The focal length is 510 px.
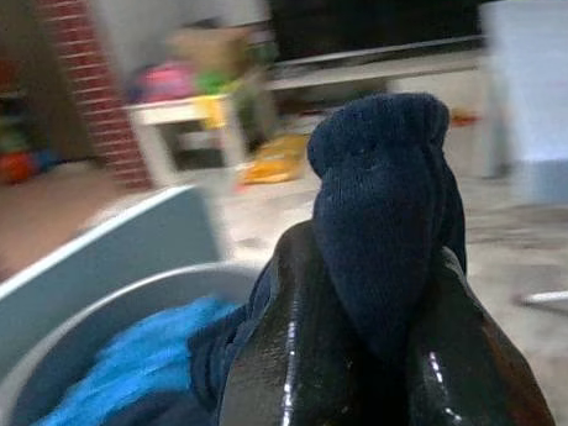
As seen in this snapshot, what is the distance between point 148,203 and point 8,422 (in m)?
0.307

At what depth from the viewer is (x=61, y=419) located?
0.499 meters

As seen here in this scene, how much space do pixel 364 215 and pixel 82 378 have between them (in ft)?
2.004

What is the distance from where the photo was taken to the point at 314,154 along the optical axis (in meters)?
0.077

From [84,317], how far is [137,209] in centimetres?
16.2

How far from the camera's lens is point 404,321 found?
0.063 metres

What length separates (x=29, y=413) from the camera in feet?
1.723

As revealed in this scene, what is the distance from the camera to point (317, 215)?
68mm

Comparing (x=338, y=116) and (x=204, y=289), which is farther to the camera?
(x=204, y=289)

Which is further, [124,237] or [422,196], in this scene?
[124,237]

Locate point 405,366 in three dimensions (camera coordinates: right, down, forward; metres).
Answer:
(0.015, 0.019, 0.061)

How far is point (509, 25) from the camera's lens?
2.666 ft

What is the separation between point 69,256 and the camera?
2.050 feet

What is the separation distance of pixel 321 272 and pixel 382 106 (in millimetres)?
25

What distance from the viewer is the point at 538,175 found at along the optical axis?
1.299ft

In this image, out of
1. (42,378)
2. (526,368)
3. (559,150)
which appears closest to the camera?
(526,368)

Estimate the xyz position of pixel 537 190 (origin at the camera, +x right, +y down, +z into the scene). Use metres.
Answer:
(0.213, -0.019, 0.403)

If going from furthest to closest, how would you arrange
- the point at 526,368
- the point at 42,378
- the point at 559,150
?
the point at 42,378 → the point at 559,150 → the point at 526,368

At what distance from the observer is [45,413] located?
54.0cm

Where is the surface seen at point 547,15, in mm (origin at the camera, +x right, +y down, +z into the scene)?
(453, -340, 824)

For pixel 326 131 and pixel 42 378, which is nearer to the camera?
pixel 326 131
